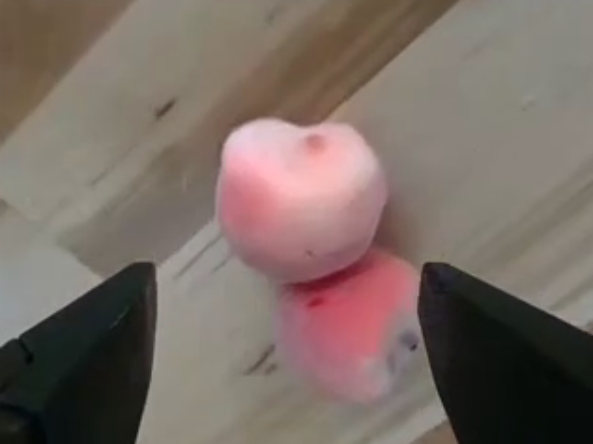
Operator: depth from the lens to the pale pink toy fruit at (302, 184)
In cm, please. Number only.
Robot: 10.6
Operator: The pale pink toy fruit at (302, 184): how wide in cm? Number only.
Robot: 3.1
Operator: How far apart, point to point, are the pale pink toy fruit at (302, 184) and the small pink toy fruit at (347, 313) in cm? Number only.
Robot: 2.9
